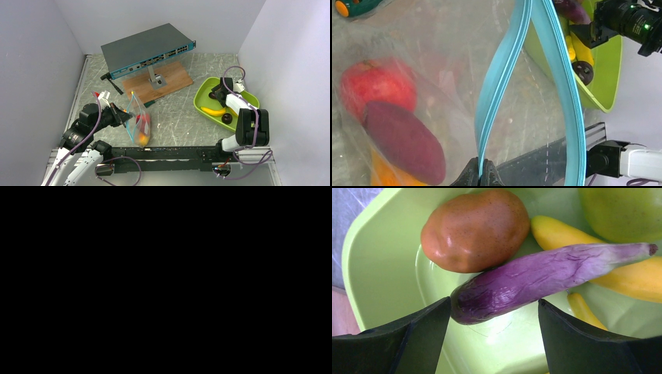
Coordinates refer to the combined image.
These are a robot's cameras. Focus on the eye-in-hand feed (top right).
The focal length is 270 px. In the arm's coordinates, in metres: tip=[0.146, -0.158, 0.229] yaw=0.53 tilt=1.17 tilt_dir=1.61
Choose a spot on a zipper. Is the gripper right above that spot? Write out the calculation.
Zipper: pixel (499, 82)
Going straight down, the gripper lands at: (342, 155)
Error right in the image ~ -0.021 m (as if seen from straight overhead; perspective puts the point's pixel right of the landing spot)
Error up in the image ~ 0.038 m
Image right, in the arm's axes = (cos(yaw), sin(yaw)) = (cos(0.53), sin(0.53)) = (0.863, 0.506)
Image up, in the arm's axes = (-sin(yaw), cos(yaw)) = (-0.506, 0.863)
Move = error right * image right + error up * image up = -0.021 * (0.863, 0.506) + 0.038 * (-0.506, 0.863) = (-0.037, 0.022) m
Target = tip + move = (0.146, -0.158) + (-0.037, 0.022) = (0.109, -0.136) m
Distance to move = sqrt((-0.037)**2 + 0.022**2) = 0.043 m
Lined up (within 0.02 m)? 0.043 >= 0.02, so no
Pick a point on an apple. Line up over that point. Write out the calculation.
Apple: pixel (378, 85)
Going straight down, the gripper lands at: (342, 155)
Error right in the image ~ 0.012 m
Error up in the image ~ 0.072 m
Image right, in the arm's axes = (cos(yaw), sin(yaw)) = (cos(0.53), sin(0.53)) = (0.863, 0.506)
Image up, in the arm's axes = (-sin(yaw), cos(yaw)) = (-0.506, 0.863)
Move = error right * image right + error up * image up = 0.012 * (0.863, 0.506) + 0.072 * (-0.506, 0.863) = (-0.026, 0.068) m
Target = tip + move = (0.146, -0.158) + (-0.026, 0.068) = (0.120, -0.090) m
Distance to move = sqrt((-0.026)**2 + 0.068**2) = 0.073 m
Lined up before the move (within 0.02 m)? 0.073 >= 0.02, so no
